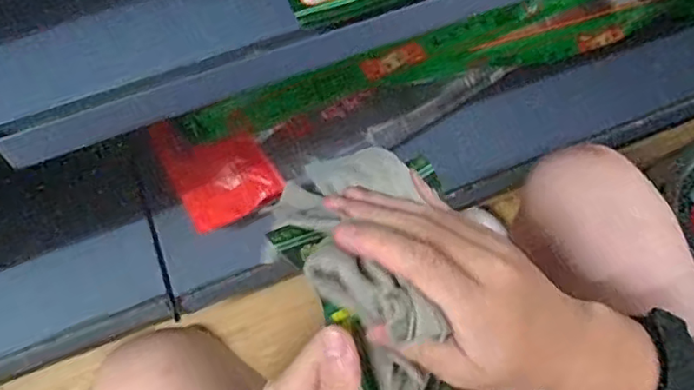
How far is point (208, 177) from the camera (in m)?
0.744
